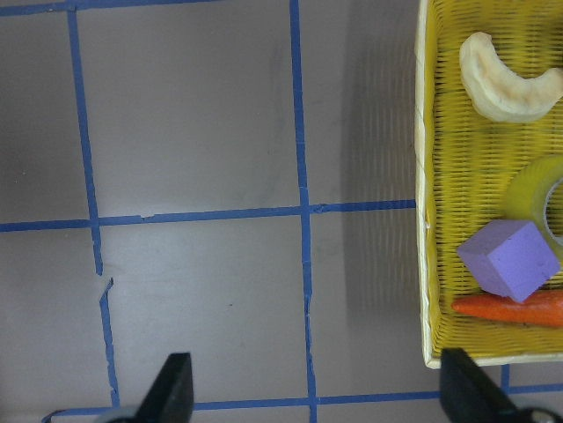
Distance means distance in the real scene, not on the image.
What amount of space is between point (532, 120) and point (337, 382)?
1.203ft

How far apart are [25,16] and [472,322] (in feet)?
1.975

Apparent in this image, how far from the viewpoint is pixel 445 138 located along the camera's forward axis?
1.478 feet

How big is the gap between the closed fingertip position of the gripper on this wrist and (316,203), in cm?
31.6

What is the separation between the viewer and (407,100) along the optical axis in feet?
1.479

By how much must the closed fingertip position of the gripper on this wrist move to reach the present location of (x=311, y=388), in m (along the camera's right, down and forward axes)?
(0.023, 0.157, 0.339)

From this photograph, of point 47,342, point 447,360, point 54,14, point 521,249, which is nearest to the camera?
point 447,360

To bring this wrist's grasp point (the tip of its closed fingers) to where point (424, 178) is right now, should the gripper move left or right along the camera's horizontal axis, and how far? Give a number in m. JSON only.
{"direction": "right", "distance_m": 0.124}

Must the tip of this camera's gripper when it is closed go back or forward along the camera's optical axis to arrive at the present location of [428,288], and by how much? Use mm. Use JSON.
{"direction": "forward", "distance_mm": 249}

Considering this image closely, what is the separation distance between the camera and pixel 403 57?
0.444 metres

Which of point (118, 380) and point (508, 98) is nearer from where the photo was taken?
point (508, 98)

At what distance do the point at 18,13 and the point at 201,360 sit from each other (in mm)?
441

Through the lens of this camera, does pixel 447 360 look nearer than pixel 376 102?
Yes

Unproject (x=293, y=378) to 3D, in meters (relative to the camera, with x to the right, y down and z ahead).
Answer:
(0.013, 0.202, 0.498)

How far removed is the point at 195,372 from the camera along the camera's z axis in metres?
0.498

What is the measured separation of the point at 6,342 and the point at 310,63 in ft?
1.612

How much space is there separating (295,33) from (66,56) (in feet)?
0.825

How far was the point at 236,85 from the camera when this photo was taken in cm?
44.9

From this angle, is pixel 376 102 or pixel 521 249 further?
pixel 376 102

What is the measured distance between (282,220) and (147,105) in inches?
7.81

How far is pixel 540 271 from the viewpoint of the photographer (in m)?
0.404

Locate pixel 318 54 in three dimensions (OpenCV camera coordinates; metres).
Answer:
(0.039, -0.172, 0.444)

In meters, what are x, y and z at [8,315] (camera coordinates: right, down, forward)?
(-0.332, 0.124, 0.491)

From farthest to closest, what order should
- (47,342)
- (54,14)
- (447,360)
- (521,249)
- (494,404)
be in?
(47,342)
(54,14)
(521,249)
(447,360)
(494,404)

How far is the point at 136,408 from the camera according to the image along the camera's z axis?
506 millimetres

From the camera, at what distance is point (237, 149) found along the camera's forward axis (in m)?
0.459

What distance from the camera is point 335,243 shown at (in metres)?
0.474
